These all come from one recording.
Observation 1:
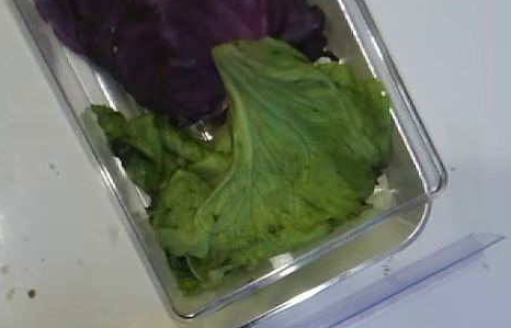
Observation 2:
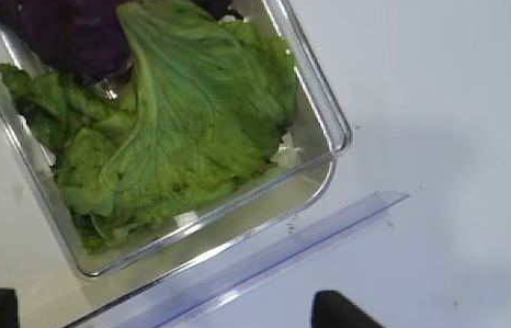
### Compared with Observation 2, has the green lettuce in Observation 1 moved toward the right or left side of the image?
Right

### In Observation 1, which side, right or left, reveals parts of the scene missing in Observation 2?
Left

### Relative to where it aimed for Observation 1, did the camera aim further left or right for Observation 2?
Right

